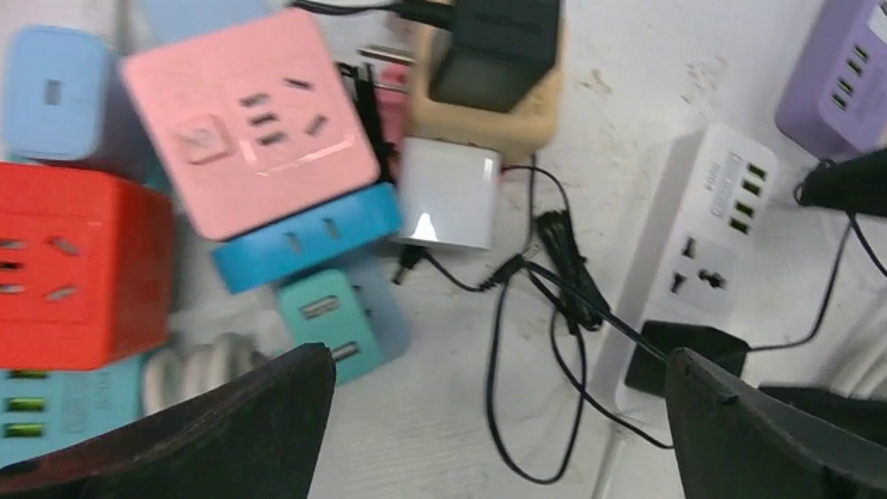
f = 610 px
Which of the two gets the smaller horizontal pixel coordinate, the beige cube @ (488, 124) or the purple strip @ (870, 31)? the beige cube
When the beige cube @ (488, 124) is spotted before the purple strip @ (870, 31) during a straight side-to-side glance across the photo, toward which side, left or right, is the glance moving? right
